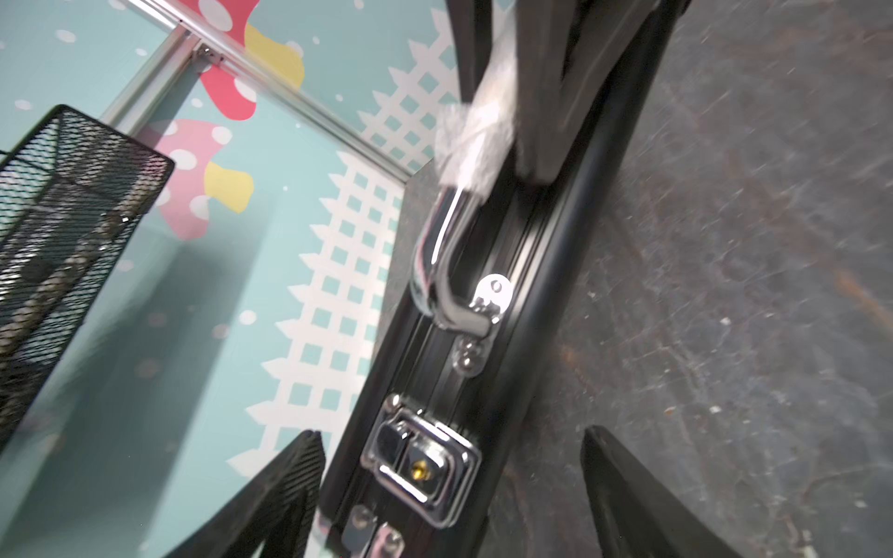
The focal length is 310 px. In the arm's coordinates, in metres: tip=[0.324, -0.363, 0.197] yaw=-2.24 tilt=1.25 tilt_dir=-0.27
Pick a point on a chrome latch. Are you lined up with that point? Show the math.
Chrome latch: pixel (420, 466)
Spot straight below the gripper: (511, 453)
Gap right in the picture ≈ -0.023 m
Gap up in the picture ≈ -0.004 m
Picture right, in the arm's axes = (cos(yaw), sin(yaw)) = (cos(-2.24), sin(-2.24)) = (-0.620, -0.784)
Picture up, in the arm's axes = (-sin(yaw), cos(yaw)) = (0.784, -0.620)
Move = gap right · picture right + gap up · picture up = -0.023 · (-0.620, -0.784) + (-0.004) · (0.784, -0.620) = (0.011, 0.021) m
Target = tip + move = (0.324, -0.363) + (0.011, 0.021) = (0.335, -0.342) m
Distance to move = √(0.011² + 0.021²) = 0.024 m
Lined up (within 0.02 m)? 0.024 ≥ 0.02, so no
